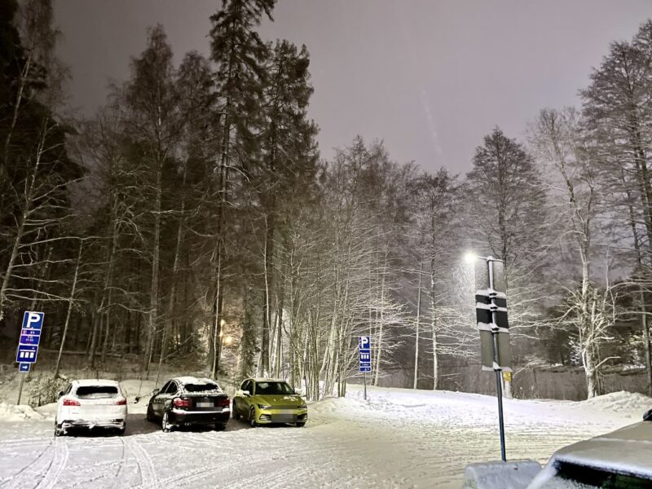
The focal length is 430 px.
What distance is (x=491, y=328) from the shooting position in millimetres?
6938

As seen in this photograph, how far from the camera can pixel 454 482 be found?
6988 millimetres

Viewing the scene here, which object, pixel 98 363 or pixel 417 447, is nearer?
pixel 417 447

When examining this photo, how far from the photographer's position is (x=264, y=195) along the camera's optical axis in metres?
22.4

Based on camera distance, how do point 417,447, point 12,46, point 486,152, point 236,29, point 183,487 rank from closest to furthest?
point 183,487
point 417,447
point 12,46
point 236,29
point 486,152

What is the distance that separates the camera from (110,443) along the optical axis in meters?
10.1

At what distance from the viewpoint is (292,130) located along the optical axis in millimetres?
25016

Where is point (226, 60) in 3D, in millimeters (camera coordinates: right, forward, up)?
(-5038, 21891, 9275)

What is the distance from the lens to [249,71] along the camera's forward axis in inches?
885

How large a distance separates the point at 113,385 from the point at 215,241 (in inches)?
405

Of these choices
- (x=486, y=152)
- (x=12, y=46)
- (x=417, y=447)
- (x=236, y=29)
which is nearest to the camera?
(x=417, y=447)

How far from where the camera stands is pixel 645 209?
19.0 m

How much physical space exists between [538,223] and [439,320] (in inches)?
339

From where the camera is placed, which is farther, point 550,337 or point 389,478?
point 550,337

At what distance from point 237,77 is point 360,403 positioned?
55.2ft

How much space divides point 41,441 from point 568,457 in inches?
461

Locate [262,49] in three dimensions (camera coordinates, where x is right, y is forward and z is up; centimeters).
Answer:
(-326, 2239, 1008)

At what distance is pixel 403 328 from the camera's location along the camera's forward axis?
36.3 metres

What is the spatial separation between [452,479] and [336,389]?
21895 millimetres

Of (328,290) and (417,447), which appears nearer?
(417,447)

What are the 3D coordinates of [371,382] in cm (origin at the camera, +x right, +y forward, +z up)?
(384, 3681, -1172)

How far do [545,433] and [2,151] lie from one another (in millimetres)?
20461

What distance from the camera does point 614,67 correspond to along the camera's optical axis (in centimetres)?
2161
